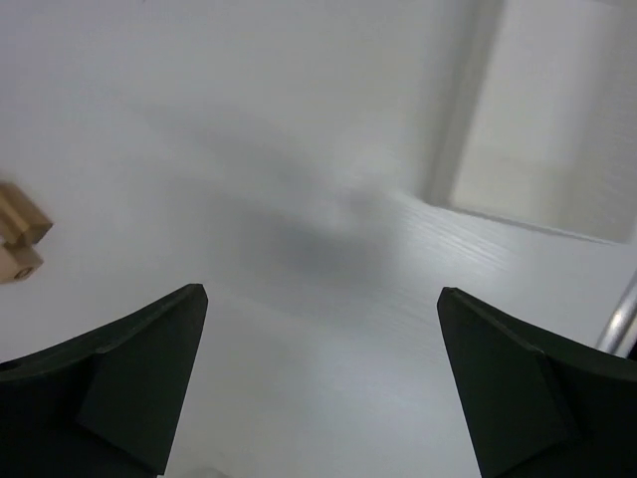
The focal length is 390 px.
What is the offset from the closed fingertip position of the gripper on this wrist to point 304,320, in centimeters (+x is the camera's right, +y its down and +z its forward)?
(-1.8, 5.2, 22.7)

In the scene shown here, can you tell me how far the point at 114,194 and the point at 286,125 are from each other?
18.2 cm

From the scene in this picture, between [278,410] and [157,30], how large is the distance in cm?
38.2

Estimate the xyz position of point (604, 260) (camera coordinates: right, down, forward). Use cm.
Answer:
(24.8, 1.5, 34.4)

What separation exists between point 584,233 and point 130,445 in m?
0.377

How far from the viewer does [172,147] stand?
37.1 centimetres

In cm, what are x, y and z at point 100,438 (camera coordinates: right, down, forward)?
(-4.8, 4.1, 8.2)

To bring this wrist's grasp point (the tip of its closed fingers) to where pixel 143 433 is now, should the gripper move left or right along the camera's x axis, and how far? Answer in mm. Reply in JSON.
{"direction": "left", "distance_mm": 45}

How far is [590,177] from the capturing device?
338mm

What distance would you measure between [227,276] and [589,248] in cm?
33.3

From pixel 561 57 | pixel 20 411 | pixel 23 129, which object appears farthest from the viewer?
pixel 23 129

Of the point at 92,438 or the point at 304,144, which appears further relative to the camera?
the point at 304,144

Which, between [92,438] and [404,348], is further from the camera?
[404,348]

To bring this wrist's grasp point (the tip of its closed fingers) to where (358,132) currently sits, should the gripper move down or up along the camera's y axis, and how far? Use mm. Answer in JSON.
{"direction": "up", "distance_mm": 122}

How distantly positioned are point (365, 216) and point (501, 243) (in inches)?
4.89

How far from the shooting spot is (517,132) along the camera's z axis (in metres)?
0.340

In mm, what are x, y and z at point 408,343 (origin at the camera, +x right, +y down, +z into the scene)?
(78, 94, 369)

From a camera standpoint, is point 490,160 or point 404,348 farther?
point 404,348

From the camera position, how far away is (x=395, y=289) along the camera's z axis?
1.196 feet

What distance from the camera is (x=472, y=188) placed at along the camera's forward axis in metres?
0.349

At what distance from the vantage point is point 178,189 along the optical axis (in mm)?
375

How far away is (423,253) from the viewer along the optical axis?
35.9 centimetres

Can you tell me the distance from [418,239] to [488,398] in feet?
0.851

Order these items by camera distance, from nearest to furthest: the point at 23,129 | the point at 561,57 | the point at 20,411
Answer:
1. the point at 20,411
2. the point at 561,57
3. the point at 23,129

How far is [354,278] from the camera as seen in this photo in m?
0.367

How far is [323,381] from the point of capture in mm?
380

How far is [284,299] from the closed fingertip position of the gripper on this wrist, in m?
0.232
